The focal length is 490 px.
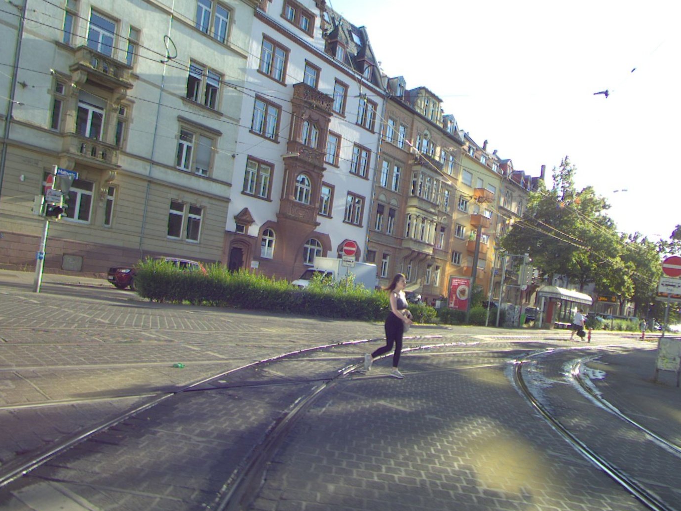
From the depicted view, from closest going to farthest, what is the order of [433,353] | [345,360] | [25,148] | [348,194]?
[345,360] → [433,353] → [25,148] → [348,194]

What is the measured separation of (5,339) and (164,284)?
1012cm

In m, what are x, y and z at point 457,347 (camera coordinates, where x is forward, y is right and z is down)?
(15.74, 3.80, 2.89)

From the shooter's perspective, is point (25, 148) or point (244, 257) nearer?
point (25, 148)

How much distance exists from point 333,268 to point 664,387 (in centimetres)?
2139

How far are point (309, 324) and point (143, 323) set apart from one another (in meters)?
6.66

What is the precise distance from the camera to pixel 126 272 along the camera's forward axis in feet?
70.7

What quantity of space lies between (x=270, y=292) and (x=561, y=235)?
127 feet

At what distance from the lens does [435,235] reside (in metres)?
50.2

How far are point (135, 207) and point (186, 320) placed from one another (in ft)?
50.7

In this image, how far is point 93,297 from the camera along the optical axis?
17.0m

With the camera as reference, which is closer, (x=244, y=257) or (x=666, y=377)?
(x=666, y=377)

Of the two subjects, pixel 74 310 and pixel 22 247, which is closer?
pixel 74 310

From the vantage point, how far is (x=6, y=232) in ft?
72.3

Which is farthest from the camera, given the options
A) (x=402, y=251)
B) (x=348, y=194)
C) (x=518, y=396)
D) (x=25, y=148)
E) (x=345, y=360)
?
(x=402, y=251)

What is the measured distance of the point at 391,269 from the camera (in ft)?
145

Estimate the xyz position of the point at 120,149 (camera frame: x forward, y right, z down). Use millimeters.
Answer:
(24552, -10793, -4988)

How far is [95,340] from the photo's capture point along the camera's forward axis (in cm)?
844

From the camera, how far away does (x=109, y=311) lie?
41.4 ft

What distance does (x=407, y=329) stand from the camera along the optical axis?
876cm

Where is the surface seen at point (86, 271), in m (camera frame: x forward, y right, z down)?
(24.63, -12.65, 0.80)

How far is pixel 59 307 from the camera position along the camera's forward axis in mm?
12057

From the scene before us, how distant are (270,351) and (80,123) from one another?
25.7 m
